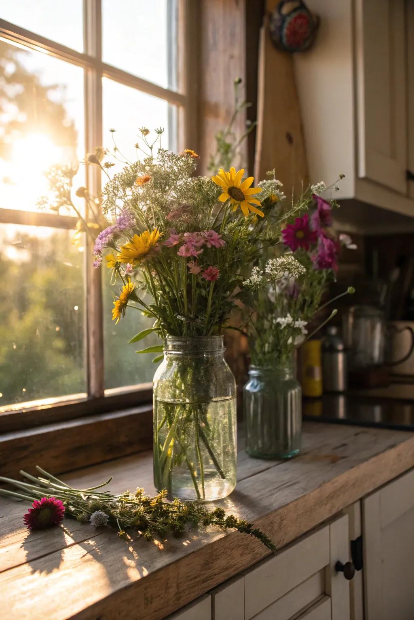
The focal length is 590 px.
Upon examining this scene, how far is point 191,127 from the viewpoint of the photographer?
1.70 meters

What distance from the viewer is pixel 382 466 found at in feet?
4.05

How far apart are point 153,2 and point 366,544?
1445 mm

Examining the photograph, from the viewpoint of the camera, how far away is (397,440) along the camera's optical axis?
135cm

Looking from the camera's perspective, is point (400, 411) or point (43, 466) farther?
point (400, 411)

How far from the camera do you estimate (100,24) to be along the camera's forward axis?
1403mm

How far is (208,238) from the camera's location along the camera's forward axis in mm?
863

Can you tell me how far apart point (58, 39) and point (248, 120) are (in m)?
0.59

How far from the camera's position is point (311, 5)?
1.73m

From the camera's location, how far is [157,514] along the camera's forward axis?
0.84m

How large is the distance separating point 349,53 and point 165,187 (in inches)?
41.2

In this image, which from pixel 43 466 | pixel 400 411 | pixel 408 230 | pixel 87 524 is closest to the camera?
pixel 87 524

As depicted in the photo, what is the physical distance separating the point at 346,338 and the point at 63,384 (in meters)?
1.23

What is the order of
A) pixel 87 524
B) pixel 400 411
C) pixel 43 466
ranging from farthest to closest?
1. pixel 400 411
2. pixel 43 466
3. pixel 87 524

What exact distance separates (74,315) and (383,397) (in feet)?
3.62

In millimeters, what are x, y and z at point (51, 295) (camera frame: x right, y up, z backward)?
(-335, 32, -1271)

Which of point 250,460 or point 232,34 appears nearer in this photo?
point 250,460

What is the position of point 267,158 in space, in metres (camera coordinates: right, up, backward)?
(0.17, 0.43, -1.66)

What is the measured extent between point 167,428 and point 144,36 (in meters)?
1.11

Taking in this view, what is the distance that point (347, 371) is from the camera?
6.96 ft

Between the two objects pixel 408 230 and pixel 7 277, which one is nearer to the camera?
pixel 7 277

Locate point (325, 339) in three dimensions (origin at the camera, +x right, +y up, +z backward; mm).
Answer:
(402, -100, -2008)

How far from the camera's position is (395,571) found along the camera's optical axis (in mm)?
1312
